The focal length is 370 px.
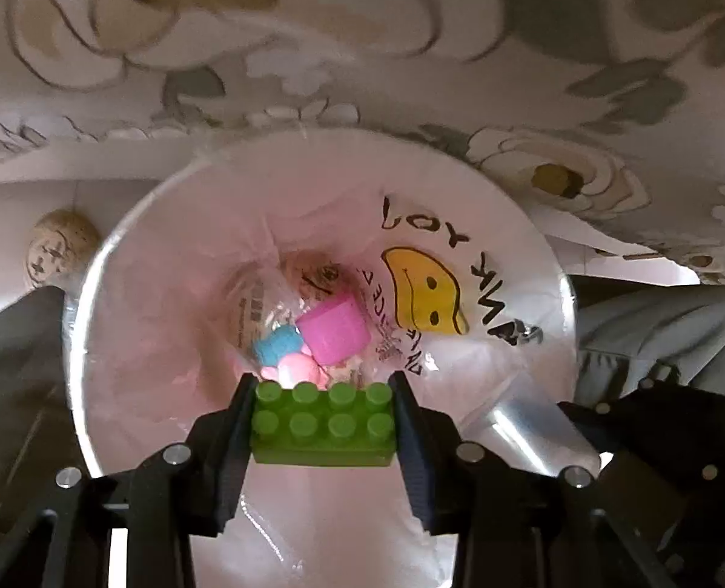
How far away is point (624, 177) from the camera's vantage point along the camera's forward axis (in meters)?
0.115

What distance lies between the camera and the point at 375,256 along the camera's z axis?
0.995ft

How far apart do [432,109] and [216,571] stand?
0.225 m

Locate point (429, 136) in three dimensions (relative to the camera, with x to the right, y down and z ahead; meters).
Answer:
(0.029, -0.066, 0.145)

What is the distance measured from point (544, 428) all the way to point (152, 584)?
0.126 metres

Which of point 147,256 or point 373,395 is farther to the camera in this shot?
point 147,256

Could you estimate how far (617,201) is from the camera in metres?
0.133

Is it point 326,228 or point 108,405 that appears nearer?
point 108,405

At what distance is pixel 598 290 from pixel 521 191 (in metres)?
0.212

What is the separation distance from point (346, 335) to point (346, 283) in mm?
53

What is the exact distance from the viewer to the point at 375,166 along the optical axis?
16.6 centimetres

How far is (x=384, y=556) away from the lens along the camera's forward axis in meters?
0.188

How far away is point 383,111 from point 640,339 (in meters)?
0.263

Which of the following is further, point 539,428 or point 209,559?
point 209,559

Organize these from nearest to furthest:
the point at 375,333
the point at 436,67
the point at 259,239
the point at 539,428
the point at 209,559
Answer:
the point at 436,67 < the point at 539,428 < the point at 209,559 < the point at 259,239 < the point at 375,333

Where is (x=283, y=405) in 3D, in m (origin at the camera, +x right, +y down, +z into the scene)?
(-0.023, 0.032, 0.102)

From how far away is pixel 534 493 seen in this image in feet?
0.227

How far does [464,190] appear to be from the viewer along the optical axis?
17.1cm

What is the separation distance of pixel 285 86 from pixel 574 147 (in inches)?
4.11

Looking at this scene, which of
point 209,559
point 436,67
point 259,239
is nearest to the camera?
point 436,67

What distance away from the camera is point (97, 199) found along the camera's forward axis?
1.123 feet

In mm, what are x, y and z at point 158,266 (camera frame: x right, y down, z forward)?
(-87, -12, 142)

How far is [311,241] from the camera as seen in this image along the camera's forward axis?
0.290 m
